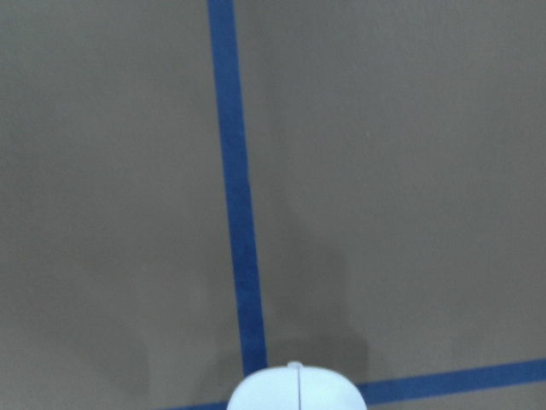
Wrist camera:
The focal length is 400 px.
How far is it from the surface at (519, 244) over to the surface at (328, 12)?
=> 12.7 cm
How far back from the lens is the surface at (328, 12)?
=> 15.9 cm
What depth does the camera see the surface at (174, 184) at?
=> 15.9 cm
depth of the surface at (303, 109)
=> 16.1 cm
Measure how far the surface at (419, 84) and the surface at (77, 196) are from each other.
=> 14.7 cm
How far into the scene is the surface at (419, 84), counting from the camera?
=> 16.2 cm
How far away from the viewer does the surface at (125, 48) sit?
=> 15.5 cm
